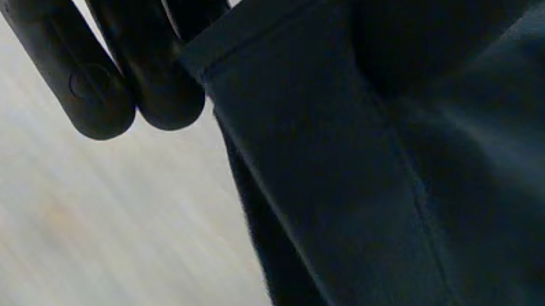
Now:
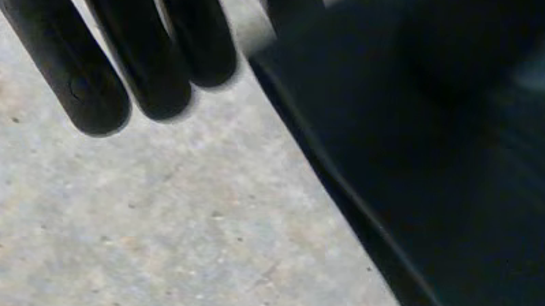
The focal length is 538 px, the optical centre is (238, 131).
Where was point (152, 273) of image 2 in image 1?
out of view
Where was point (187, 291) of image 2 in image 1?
out of view
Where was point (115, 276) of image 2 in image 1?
out of view
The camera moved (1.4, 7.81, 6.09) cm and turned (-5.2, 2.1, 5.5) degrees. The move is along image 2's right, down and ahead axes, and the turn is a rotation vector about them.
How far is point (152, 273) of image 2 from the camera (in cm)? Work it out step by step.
Same point in image 1: out of view, so can't triangulate
Depth ~ 44.1 cm
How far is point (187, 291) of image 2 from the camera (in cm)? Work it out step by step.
Same point in image 1: out of view, so can't triangulate
Depth ~ 44.4 cm
